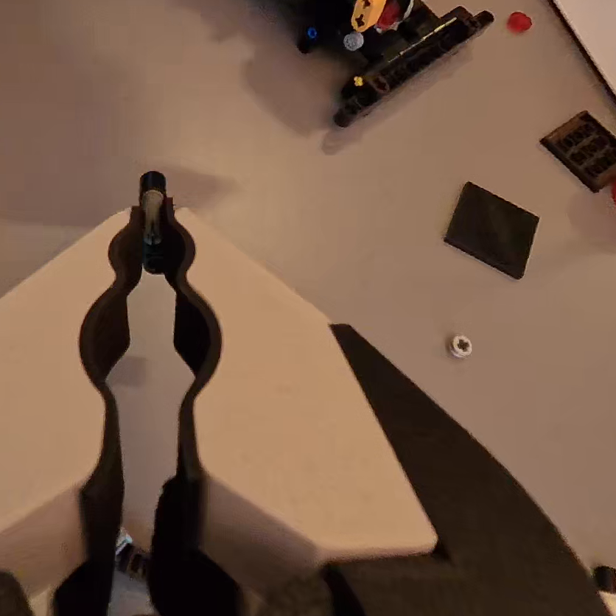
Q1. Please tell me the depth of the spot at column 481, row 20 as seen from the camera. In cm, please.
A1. That's 29.3 cm.

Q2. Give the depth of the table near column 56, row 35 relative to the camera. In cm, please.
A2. Close to 23.1 cm.

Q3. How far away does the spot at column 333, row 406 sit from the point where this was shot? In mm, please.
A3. It's roughly 85 mm from the lens.

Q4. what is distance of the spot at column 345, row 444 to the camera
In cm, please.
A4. I'd say 8.0 cm.

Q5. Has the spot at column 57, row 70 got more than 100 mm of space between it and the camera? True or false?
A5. true

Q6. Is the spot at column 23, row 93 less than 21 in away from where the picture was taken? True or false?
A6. true

